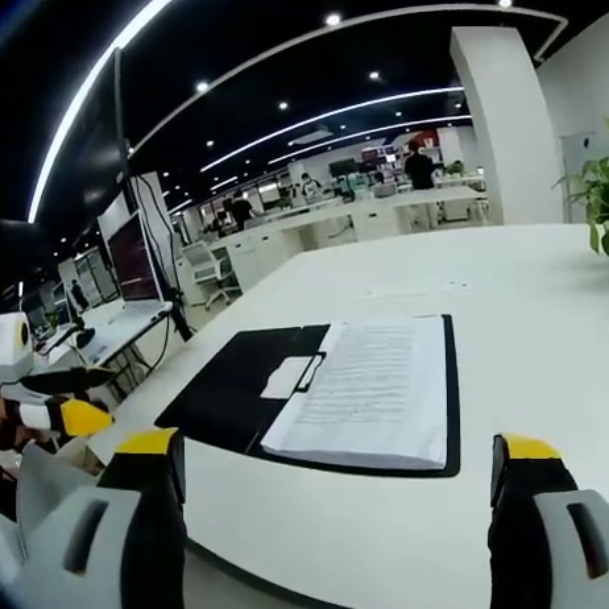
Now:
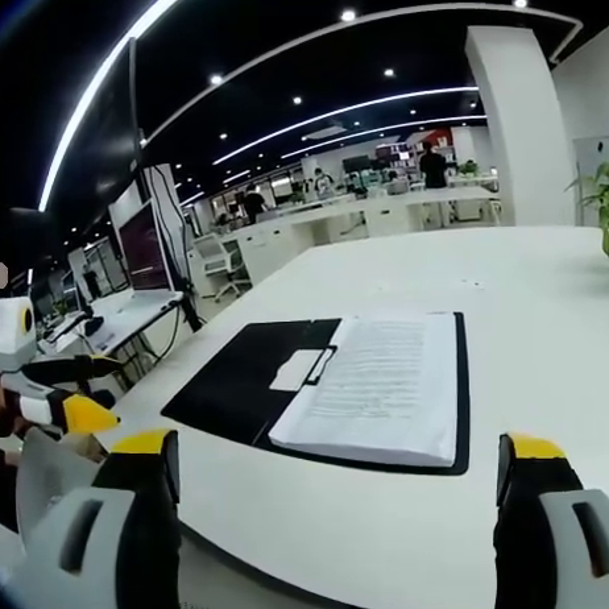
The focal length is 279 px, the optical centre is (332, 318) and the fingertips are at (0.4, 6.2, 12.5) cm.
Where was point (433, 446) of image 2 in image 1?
[424, 449]
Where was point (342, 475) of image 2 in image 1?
[335, 480]
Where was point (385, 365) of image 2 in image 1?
[374, 370]
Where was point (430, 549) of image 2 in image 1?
[425, 551]
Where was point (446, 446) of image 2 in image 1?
[436, 449]
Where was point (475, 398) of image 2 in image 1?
[464, 401]
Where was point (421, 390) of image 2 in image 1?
[410, 394]
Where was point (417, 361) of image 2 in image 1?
[405, 366]
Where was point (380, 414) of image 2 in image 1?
[370, 419]
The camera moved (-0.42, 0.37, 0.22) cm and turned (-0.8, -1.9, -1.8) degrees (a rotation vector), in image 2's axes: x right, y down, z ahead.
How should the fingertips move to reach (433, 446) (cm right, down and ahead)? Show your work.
In image 1: (424, 449)
Lens distortion: too large to triangulate
Depth ≈ 24.2 cm
Right of the camera ≈ 10.0 cm
Down from the camera ≈ 12.7 cm
Offset = (right, down, depth) − fingertips = (10.0, 12.7, 24.2) − (0.4, 6.2, 12.5) = (9.6, 6.5, 11.7) cm
Is that point where the fingertips would close? no
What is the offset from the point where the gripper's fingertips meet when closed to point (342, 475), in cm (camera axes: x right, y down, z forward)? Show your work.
In image 1: (335, 480)
Lens distortion: too large to triangulate
Depth ≈ 25.7 cm
Right of the camera ≈ 1.0 cm
Down from the camera ≈ 16.3 cm
Offset = (right, down, depth) − fingertips = (1.0, 16.3, 25.7) − (0.4, 6.2, 12.5) = (0.6, 10.1, 13.2) cm
Is that point where the fingertips would close? no
